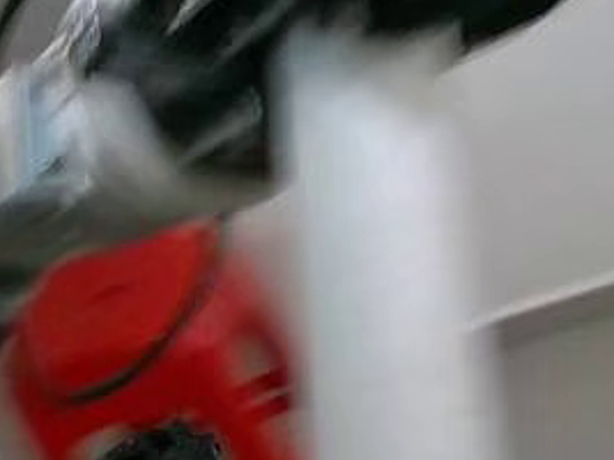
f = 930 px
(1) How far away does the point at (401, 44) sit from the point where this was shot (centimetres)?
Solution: 19.5 centimeters.
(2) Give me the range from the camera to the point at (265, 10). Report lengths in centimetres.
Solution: 20.3 centimeters.
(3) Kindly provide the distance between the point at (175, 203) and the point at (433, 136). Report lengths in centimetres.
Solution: 8.9 centimeters.
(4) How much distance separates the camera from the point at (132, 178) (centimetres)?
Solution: 25.3 centimeters.
